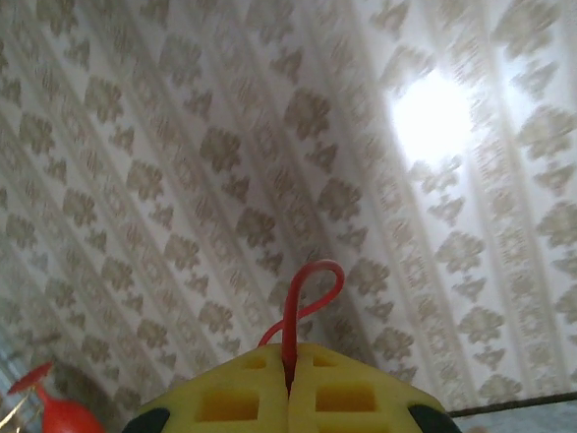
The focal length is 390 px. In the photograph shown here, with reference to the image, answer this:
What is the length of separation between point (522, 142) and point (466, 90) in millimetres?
103

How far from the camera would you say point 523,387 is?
634mm

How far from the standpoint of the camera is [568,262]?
0.551 meters

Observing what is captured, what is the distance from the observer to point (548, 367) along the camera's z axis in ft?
2.016

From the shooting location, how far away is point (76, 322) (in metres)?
0.747

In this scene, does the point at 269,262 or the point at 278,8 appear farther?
the point at 269,262

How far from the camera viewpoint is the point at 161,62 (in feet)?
1.789

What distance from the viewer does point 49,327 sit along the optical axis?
0.763 metres

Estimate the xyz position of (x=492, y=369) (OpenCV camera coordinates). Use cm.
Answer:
(33.8, 25.3, 63.2)

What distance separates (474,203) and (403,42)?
240mm

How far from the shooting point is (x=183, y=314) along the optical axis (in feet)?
2.286

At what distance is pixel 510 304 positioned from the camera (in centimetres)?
58.8

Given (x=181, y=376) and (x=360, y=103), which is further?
(x=181, y=376)

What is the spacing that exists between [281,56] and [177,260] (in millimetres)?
371

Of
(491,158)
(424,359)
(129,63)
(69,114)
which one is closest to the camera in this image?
(491,158)

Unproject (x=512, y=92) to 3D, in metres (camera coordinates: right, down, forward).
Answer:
(0.285, -0.158, 0.487)

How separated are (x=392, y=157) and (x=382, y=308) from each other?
0.247 metres

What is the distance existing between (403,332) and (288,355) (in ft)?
1.994

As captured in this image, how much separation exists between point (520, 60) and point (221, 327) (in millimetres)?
607

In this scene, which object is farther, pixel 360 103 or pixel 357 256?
pixel 357 256

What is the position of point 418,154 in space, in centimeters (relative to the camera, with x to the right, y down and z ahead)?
(17.9, -8.6, 53.3)

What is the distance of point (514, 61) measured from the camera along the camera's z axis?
1.558ft

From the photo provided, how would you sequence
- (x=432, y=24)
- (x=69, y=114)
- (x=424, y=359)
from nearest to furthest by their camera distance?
(x=432, y=24), (x=69, y=114), (x=424, y=359)
